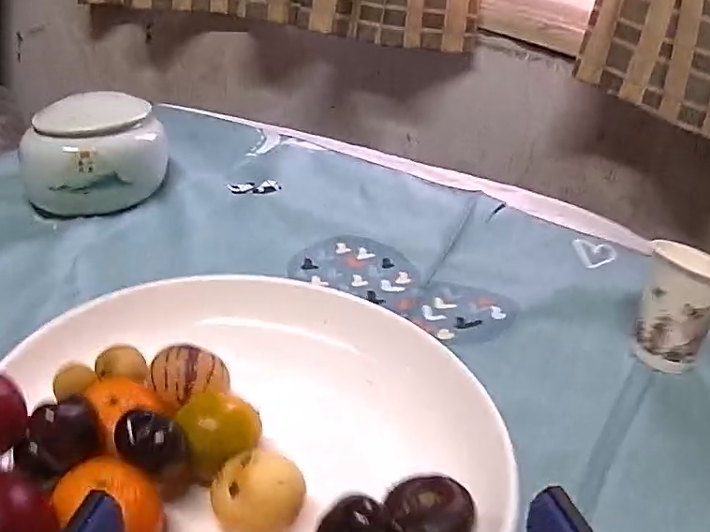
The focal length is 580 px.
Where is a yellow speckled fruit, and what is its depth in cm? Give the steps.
Pixel: (261, 489)
Edge pixels: (217, 475), (295, 518)
Apparent size = √((295 − 217)² + (518 − 475)²) = 89 px
Actual size ≈ 3.5 cm
Depth = focal length × actual size ÷ apparent size = 580 × 3.5 ÷ 89 = 22.8 cm
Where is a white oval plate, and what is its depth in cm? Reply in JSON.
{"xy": [355, 391], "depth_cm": 31.0}
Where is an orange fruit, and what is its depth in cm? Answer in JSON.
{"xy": [110, 476], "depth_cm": 20.4}
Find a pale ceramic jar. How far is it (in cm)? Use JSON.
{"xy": [95, 155], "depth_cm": 41.5}
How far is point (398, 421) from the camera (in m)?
0.29
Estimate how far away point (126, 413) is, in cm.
22.0
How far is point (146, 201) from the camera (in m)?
0.47
